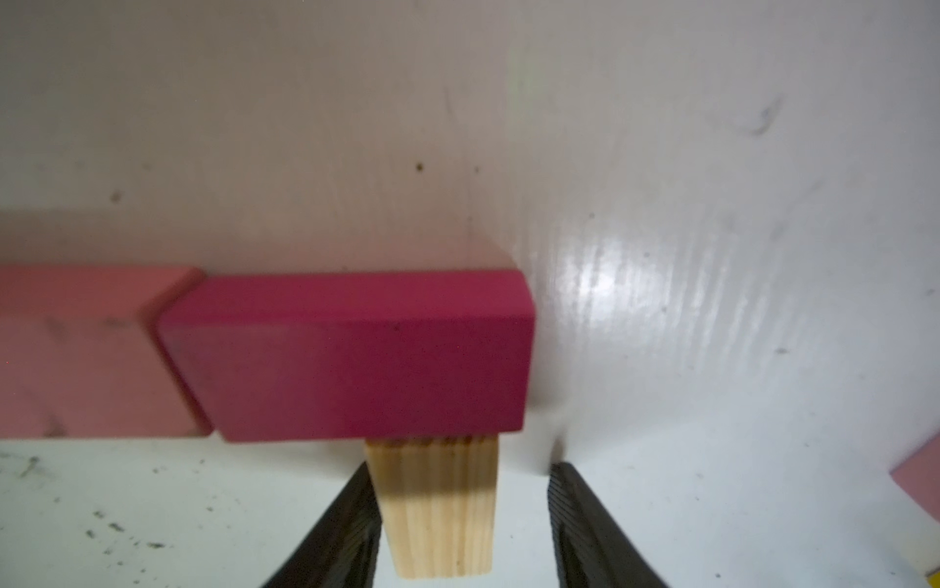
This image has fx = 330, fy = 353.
The distance separating the wood block near x=432, y=476 from the fingertips is 2.6 cm.
To point straight at the pink block near x=89, y=380, the robot's hand shifts in its camera picture up.
Taken left-right from the claw, the pink block near x=89, y=380 is located 6.3 cm left.
